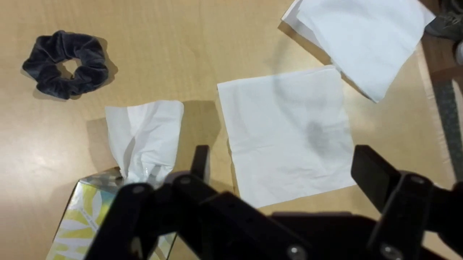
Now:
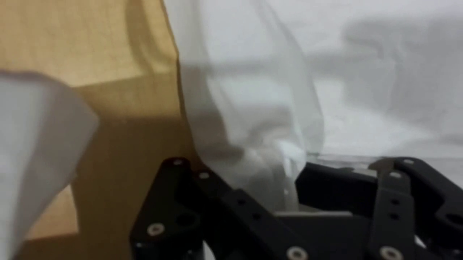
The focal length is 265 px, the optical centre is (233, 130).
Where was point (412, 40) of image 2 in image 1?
[276, 92]
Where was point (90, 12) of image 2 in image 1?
[164, 83]
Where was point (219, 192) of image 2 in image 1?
on the gripper
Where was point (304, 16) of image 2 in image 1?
[240, 84]
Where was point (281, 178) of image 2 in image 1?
on the gripper
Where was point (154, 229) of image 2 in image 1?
on the gripper
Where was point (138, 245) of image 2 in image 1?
on the gripper
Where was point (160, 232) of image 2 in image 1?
on the gripper
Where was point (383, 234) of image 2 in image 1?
on the gripper
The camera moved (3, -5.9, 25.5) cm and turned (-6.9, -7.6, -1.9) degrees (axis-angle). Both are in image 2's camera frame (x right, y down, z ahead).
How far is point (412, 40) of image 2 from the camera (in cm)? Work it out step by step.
Same point in image 1: (276, 92)
Lens distortion: small
With the camera's turn undone = (276, 92) rotated by (6.9, 7.6, 1.9) degrees = (317, 59)
Disparity in x = 317 - 412 = -95 px
Pixels from centre = 317 - 233 = 84 px
Depth = (focal length × move right - pixels from centre × move ahead) / disparity = (265 × 3 - 84 × 25.5) / (-95) = (795 - 2142) / (-95) = -1347 / (-95) = 14.2 cm
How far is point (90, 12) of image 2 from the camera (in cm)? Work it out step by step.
Same point in image 1: (164, 83)
Lens distortion: small
With the camera's turn undone = (164, 83) rotated by (6.9, 7.6, 1.9) degrees = (201, 49)
Disparity in x = 201 - 90 = 111 px
Pixels from centre = 201 - 233 = -32 px
Depth = (focal length × move right - pixels from centre × move ahead) / disparity = (265 × 3 - (-32) × 25.5) / 111 = (795 - (-816)) / 111 = 1611 / 111 = 14.5 cm
